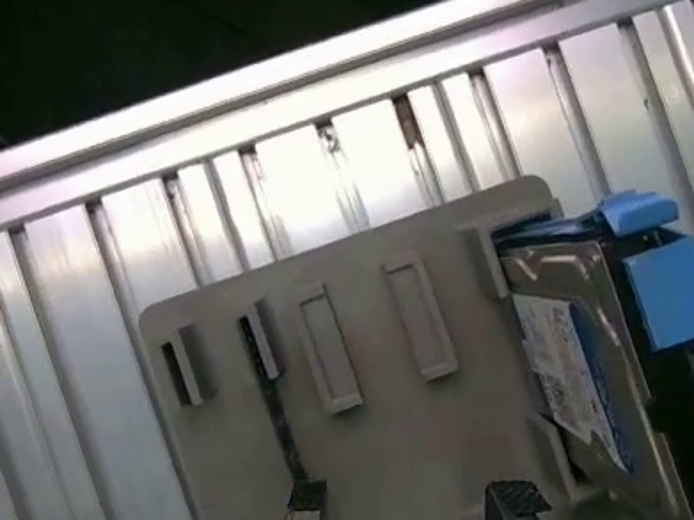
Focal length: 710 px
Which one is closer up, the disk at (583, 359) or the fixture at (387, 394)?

The disk.

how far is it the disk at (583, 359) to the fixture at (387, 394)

5 in.

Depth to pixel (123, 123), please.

14 in.

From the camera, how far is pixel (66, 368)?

14 in.

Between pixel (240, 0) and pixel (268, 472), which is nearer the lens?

Pixel (268, 472).

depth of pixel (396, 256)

13 in.

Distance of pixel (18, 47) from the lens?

47 in.

